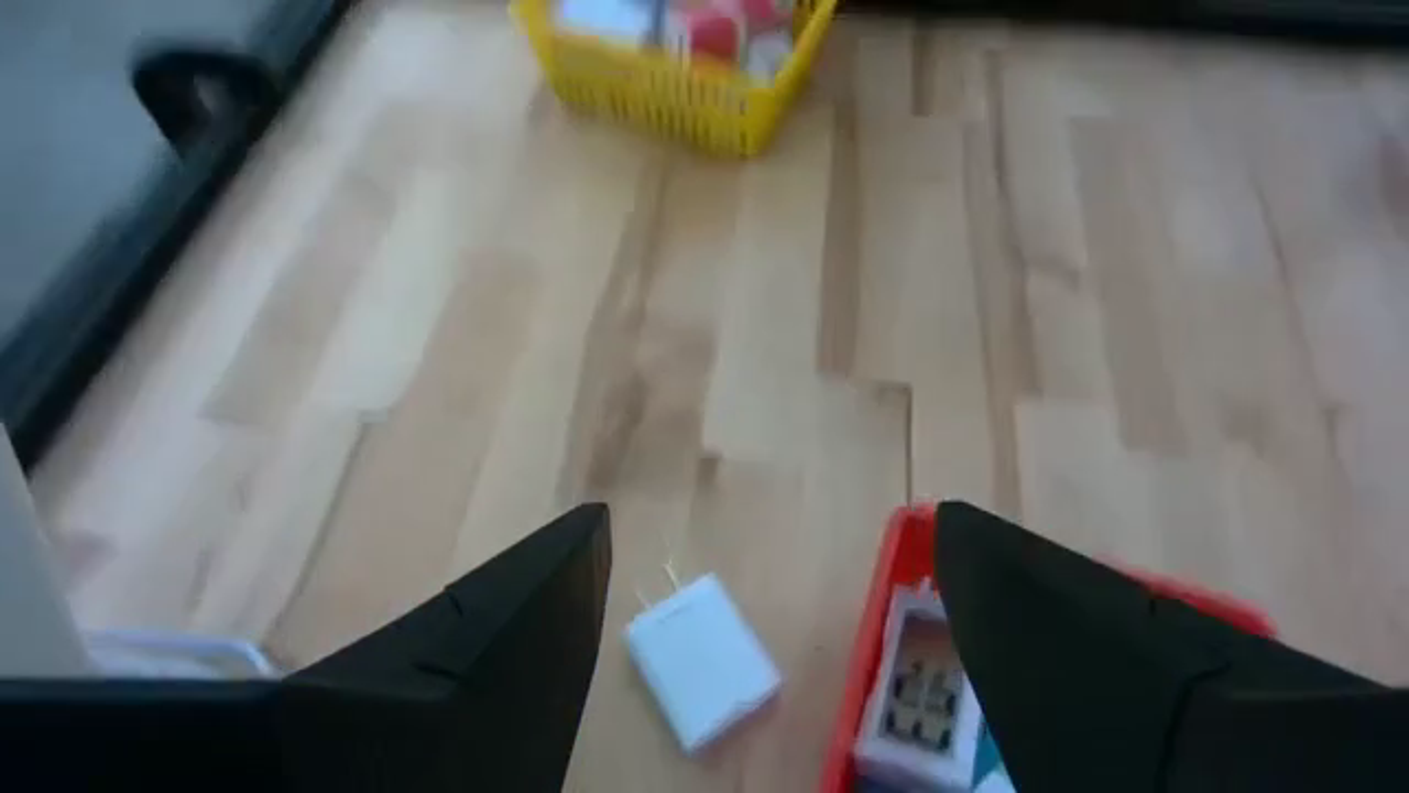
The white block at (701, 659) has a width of 3.6 centimetres.
